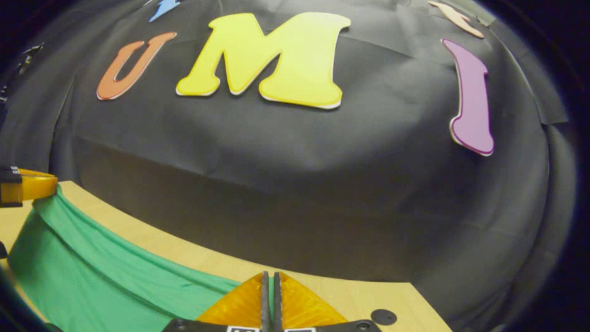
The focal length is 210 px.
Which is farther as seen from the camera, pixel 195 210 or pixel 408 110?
pixel 195 210

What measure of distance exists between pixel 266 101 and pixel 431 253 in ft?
1.559

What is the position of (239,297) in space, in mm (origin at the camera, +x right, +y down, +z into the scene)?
(-30, 85, 88)

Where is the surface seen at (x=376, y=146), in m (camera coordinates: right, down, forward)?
(0.132, -0.037, 0.308)

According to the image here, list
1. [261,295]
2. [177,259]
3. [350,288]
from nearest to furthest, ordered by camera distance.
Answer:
1. [261,295]
2. [177,259]
3. [350,288]

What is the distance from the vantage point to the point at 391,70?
1.042 feet

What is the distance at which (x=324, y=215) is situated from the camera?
0.325 m

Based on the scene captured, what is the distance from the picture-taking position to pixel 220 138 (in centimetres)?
33.7

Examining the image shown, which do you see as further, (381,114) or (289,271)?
(289,271)

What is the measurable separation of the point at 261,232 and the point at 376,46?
493 millimetres

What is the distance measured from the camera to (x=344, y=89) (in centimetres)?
32.6

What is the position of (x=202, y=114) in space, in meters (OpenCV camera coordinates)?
(-0.176, -0.118, 0.347)

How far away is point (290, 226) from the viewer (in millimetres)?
333

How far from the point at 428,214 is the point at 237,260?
392 millimetres

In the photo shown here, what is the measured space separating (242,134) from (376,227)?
0.298m

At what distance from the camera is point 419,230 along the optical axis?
1.021 feet

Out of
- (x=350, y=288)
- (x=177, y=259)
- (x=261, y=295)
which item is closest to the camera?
(x=261, y=295)

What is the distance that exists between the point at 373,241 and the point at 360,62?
1.258ft

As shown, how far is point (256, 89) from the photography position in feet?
1.132

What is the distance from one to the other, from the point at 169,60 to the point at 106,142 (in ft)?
0.980

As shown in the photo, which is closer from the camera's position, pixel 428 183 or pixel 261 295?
pixel 261 295

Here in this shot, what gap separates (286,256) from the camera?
344 millimetres

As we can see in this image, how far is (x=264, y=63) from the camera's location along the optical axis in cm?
34.9
